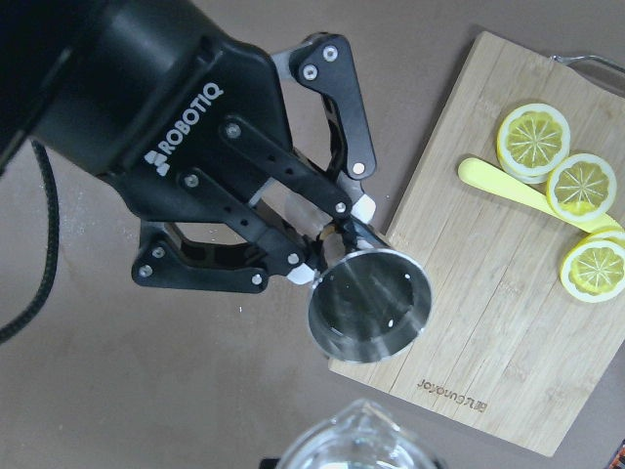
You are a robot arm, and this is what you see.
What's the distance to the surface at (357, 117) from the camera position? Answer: 18.3 centimetres
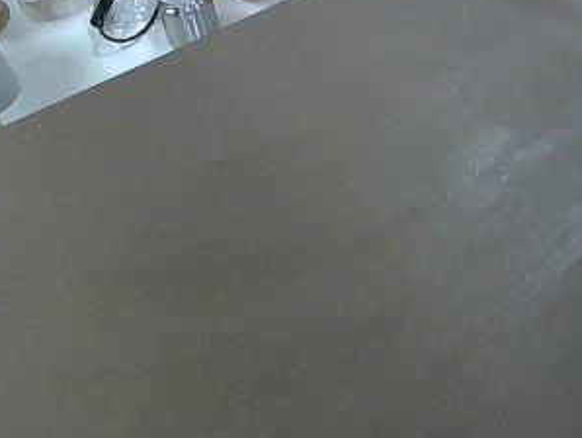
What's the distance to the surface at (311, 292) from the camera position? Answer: 57.9 centimetres
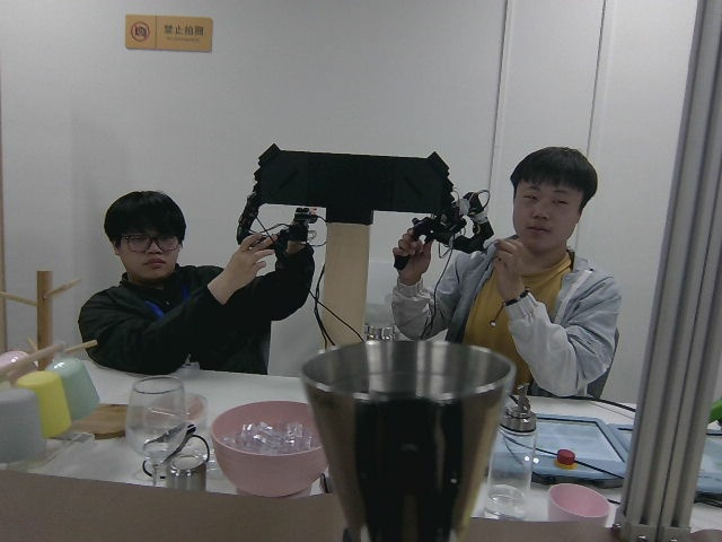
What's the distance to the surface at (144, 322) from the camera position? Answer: 130.4 centimetres
